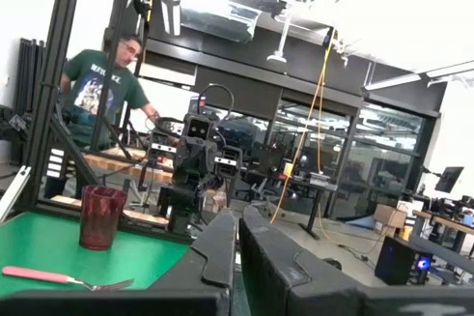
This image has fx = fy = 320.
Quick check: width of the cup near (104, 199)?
approx. 7.0 cm
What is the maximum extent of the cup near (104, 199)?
approx. 12.8 cm
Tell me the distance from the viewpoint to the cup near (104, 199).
approx. 61.1 cm
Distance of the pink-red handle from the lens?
approx. 47.6 cm
